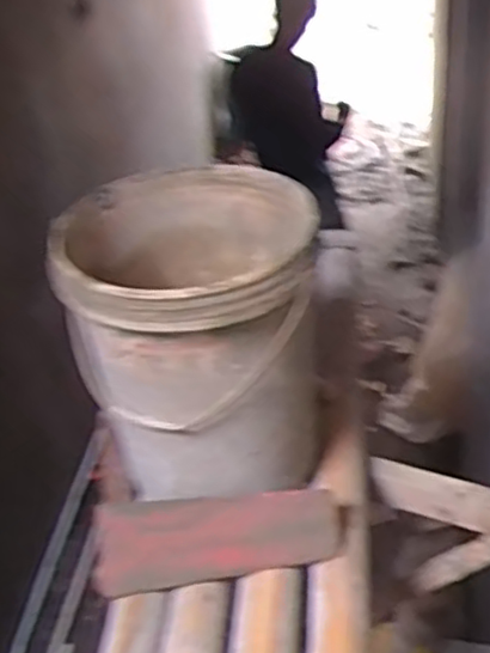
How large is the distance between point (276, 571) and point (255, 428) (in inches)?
7.27

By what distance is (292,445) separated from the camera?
983 millimetres

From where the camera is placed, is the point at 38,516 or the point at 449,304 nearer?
the point at 38,516

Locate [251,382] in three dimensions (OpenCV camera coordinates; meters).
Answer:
(0.008, 0.063, 0.875)

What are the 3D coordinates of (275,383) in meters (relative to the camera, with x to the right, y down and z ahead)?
(0.035, 0.066, 0.901)

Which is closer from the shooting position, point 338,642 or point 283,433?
point 338,642

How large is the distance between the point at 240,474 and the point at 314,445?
0.384 feet

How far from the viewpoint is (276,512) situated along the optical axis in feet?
3.204

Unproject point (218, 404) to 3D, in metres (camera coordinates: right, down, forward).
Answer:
(-0.031, 0.091, 0.899)

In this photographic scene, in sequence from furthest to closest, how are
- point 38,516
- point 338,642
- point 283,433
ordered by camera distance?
point 38,516
point 283,433
point 338,642

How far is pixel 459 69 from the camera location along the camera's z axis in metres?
2.630

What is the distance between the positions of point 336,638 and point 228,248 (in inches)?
20.03

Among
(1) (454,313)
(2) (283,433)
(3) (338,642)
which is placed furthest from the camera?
(1) (454,313)

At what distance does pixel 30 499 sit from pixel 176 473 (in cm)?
66.9

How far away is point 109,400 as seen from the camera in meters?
0.934

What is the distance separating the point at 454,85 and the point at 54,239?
217.8cm

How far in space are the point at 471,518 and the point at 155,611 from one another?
462 millimetres

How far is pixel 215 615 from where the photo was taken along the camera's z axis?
919mm

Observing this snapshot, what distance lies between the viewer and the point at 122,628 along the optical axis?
2.962ft

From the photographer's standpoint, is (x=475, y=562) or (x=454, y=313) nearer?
(x=475, y=562)

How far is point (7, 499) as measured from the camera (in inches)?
62.68

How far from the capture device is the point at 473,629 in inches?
69.76

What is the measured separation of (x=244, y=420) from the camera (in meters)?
0.914
